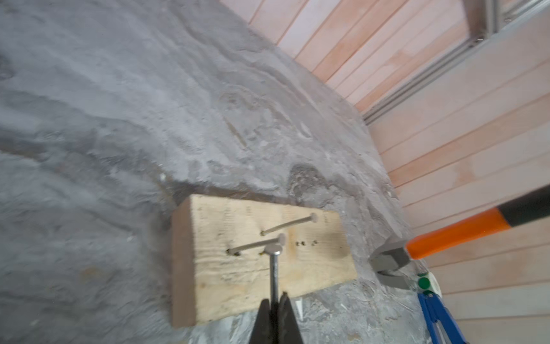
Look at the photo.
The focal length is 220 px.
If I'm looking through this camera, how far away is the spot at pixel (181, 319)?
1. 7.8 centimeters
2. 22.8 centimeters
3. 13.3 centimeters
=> 3
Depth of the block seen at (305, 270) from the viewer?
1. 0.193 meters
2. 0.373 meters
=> 1
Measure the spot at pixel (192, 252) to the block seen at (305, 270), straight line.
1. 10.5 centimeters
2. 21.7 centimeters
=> 1
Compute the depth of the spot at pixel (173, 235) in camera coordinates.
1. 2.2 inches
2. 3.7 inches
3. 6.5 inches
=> 3
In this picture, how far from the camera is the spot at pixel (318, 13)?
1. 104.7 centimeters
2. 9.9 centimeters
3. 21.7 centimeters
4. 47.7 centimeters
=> 4
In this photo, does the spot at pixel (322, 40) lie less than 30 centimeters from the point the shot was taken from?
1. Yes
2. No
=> 2
